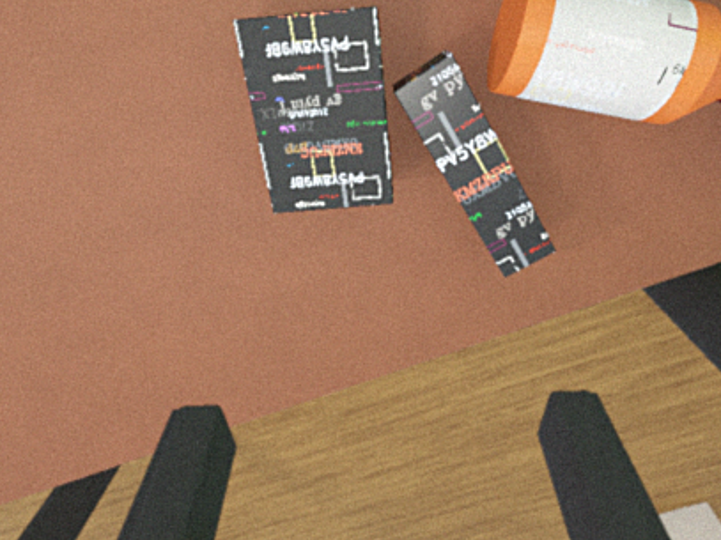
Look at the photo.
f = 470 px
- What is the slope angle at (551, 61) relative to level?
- 18°
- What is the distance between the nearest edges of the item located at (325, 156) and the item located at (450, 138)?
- 0.6 centimeters
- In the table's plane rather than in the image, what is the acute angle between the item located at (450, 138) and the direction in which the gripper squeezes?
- 59°
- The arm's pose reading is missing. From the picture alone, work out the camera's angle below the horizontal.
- 62°
